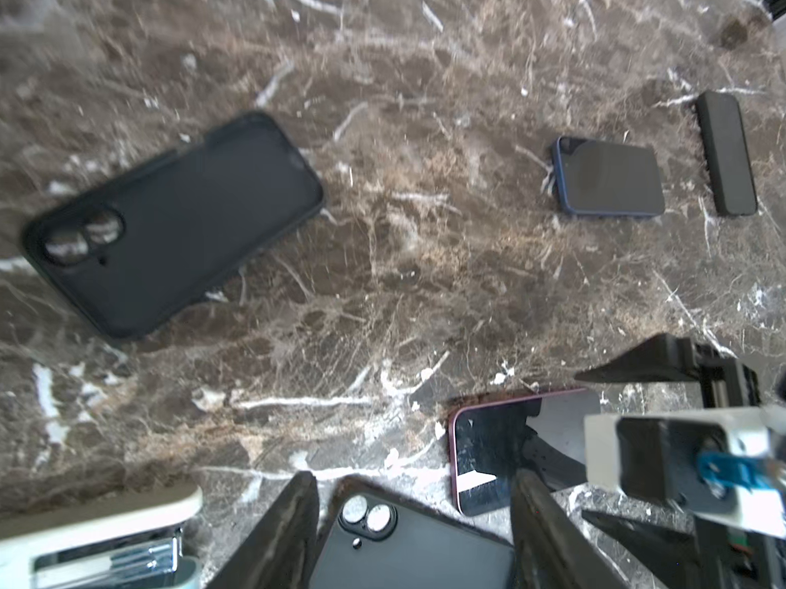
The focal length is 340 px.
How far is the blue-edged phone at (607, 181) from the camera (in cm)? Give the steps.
Physical span ≈ 7.3 cm
Edge pixels: (607, 215), (608, 142)
Span in the image = √((608 − 607)² + (215 − 142)²) = 73 px
Depth = focal length × physical span ÷ span in the image = 340 × 7.3 ÷ 73 = 34.0 cm
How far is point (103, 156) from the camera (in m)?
0.197
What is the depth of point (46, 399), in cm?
17.4
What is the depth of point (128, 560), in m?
0.159
